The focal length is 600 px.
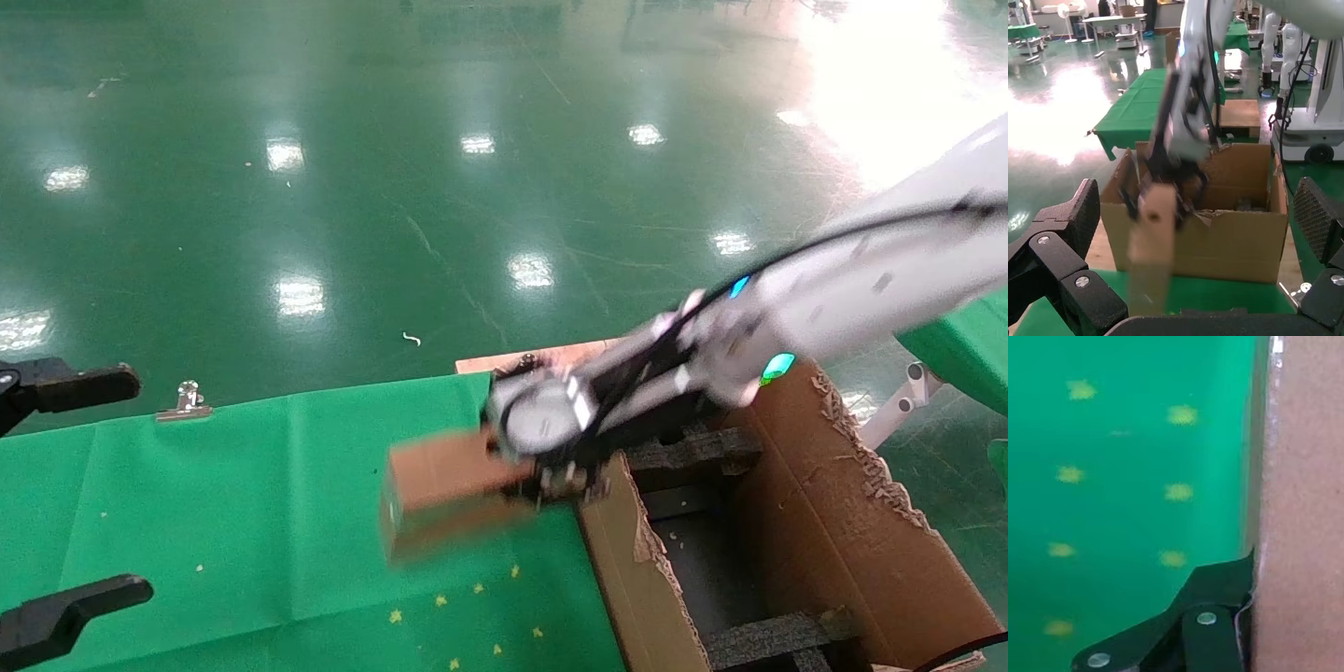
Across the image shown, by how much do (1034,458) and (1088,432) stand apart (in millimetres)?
40

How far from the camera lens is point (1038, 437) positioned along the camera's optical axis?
1.467 feet

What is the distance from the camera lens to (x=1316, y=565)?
4.77 inches

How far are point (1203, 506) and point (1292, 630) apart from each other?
32.6 cm

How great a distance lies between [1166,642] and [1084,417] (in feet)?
1.14

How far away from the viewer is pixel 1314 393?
12.2 centimetres

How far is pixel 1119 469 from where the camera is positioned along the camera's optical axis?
447mm

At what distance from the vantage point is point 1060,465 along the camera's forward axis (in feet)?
1.46

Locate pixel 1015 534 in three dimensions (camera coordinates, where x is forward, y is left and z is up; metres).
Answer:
(0.440, 0.104, -0.021)

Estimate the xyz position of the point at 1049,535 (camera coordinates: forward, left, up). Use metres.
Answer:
(0.441, 0.083, -0.022)

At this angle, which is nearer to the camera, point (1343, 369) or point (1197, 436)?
point (1343, 369)

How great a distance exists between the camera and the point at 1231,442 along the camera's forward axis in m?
0.45

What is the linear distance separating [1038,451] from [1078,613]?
0.12m

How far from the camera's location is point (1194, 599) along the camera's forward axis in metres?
0.13

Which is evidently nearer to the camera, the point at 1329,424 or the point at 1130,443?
the point at 1329,424

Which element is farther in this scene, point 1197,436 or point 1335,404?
point 1197,436

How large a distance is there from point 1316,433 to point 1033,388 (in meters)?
0.36

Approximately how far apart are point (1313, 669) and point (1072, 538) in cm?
33.5

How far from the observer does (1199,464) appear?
449 millimetres

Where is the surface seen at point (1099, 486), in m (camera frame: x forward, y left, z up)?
(0.446, 0.051, 0.012)

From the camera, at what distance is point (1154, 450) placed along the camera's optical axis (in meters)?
0.45
